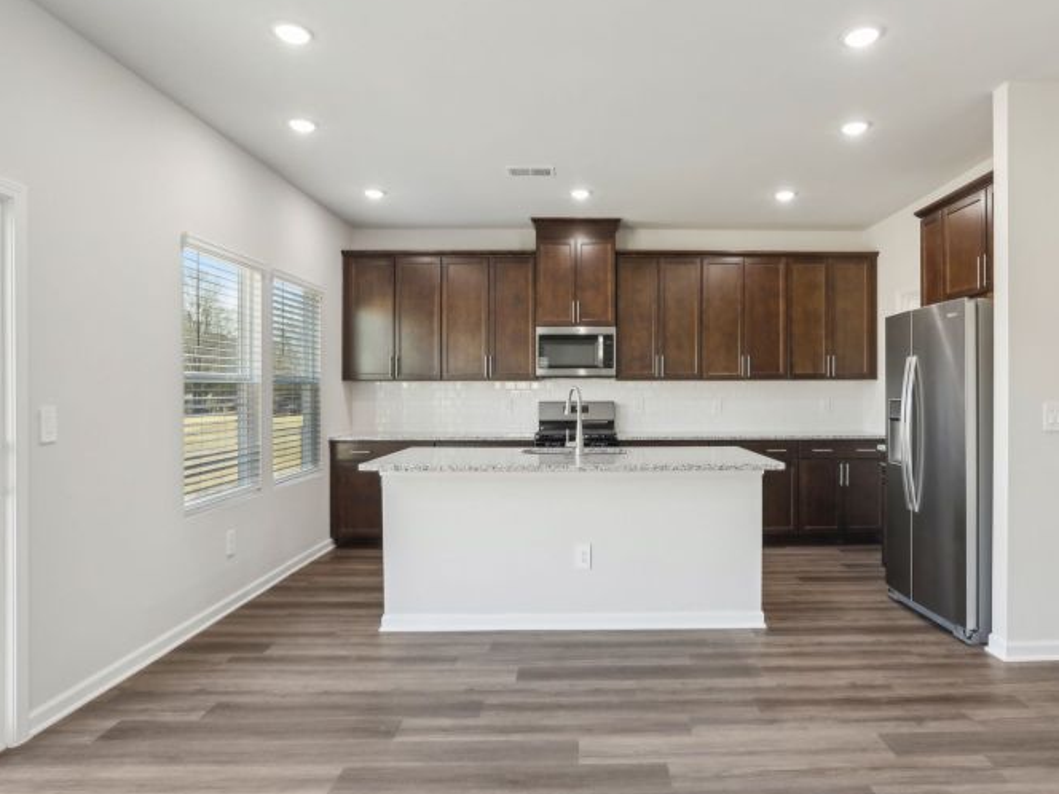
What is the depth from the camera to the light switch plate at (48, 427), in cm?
259.7
